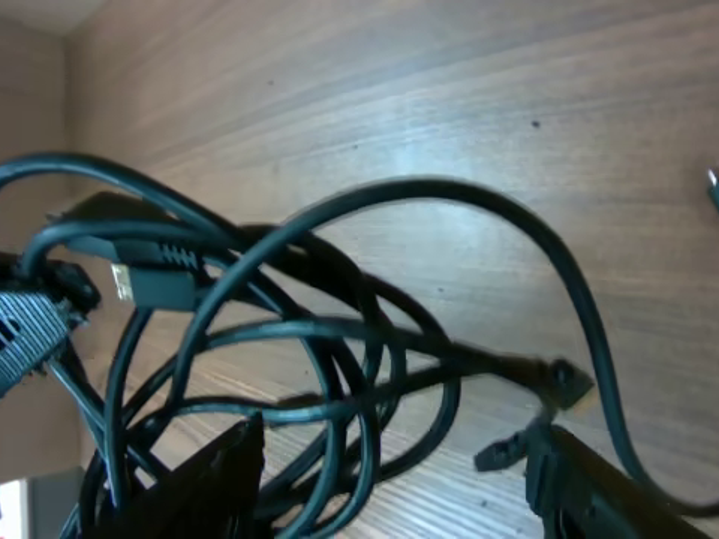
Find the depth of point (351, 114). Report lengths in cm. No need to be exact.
Close to 41 cm.
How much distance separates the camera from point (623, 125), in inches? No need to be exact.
Somewhere near 10 in.
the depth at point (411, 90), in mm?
It's about 365 mm away.
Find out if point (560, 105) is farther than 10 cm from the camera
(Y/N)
Y
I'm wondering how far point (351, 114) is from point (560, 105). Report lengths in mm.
roughly 183 mm
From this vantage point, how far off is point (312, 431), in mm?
467 mm, roughly.
